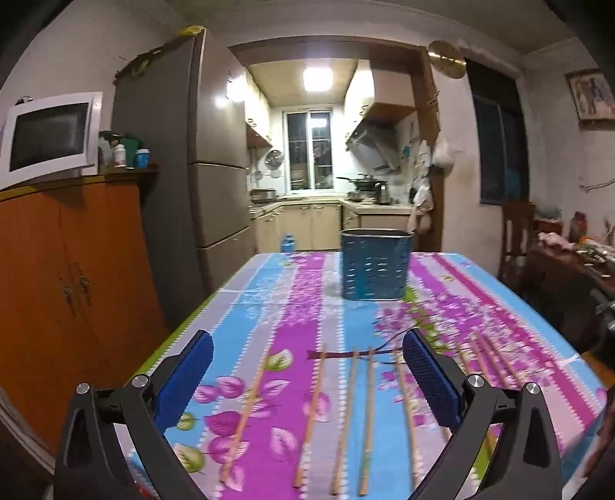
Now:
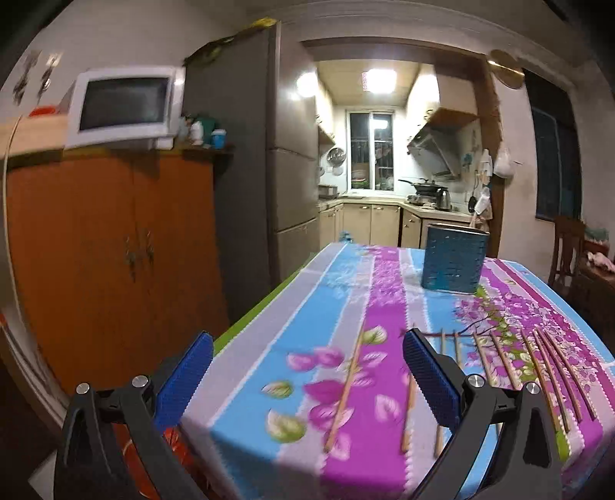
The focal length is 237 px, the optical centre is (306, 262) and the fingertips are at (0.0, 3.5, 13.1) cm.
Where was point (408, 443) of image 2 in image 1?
[302, 478]
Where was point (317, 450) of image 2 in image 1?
[215, 481]
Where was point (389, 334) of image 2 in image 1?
[296, 358]
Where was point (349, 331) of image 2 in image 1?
[254, 357]
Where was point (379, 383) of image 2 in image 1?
[277, 414]
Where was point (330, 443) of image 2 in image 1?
[225, 475]
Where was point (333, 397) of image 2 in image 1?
[231, 429]
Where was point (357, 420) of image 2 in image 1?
[252, 453]
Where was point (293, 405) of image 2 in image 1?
[195, 437]
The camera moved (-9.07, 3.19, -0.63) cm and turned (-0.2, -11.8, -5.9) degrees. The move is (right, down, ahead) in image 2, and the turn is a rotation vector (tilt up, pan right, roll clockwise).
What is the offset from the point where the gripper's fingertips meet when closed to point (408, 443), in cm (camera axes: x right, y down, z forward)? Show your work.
In image 1: (302, 478)
Lens distortion: too large to triangulate
Estimated depth ≈ 16.3 cm
Right of the camera ≈ 9.9 cm
Down from the camera ≈ 17.6 cm
From the fingertips = (right, down, depth) - fingertips = (9.9, 17.6, 16.3) - (0.0, 3.5, 13.1) = (9.9, 14.1, 3.2) cm
Would closing now pinch that exact spot? no
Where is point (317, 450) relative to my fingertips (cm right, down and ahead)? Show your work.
In image 1: (215, 481)
Lens distortion: too large to triangulate
Estimated depth ≈ 16.9 cm
Right of the camera ≈ 1.0 cm
Down from the camera ≈ 17.5 cm
From the fingertips = (right, down, depth) - fingertips = (1.0, 17.5, 16.9) - (0.0, 3.5, 13.1) = (1.0, 14.0, 3.8) cm
Would closing now pinch that exact spot? no
